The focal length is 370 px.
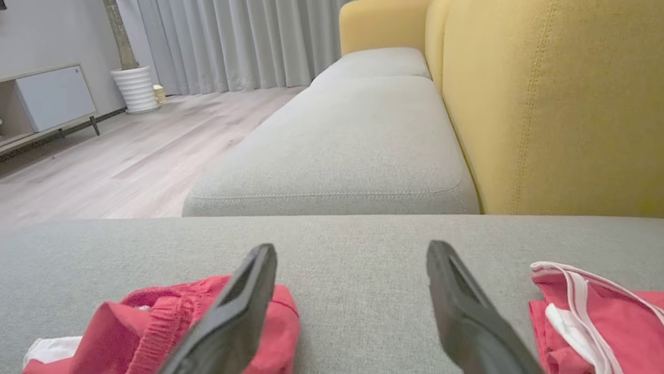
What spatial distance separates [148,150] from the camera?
2.312 m

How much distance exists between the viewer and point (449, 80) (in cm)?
121.8

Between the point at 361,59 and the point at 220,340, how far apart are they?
7.543 feet

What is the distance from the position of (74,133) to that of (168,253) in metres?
3.165

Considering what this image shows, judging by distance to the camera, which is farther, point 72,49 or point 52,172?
point 72,49

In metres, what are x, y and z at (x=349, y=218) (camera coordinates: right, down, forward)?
(0.022, 0.042, 0.486)

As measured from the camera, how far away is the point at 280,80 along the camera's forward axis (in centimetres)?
394.7

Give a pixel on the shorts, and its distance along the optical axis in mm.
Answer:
(118,345), 230 mm

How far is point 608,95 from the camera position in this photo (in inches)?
18.20

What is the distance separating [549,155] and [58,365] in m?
0.582

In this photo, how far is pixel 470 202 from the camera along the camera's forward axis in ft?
2.111

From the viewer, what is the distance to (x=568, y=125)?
19.26 inches

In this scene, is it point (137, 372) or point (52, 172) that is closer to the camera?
point (137, 372)

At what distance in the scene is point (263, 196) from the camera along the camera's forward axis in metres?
0.682

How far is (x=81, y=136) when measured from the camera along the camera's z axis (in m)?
2.866

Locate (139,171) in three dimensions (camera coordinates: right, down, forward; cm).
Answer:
(-99.2, -7.8, 196.7)

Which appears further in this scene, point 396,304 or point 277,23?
point 277,23

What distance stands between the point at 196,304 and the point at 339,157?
53.0 centimetres
